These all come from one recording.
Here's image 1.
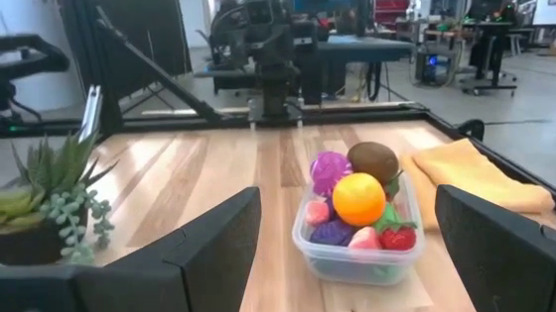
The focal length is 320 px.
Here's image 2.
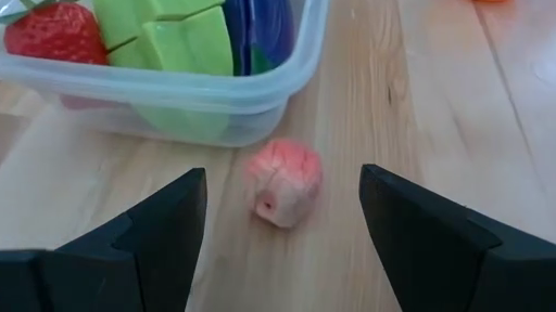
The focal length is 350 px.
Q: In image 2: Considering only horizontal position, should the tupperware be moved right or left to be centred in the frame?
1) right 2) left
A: 1)
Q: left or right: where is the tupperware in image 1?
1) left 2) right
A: 2)
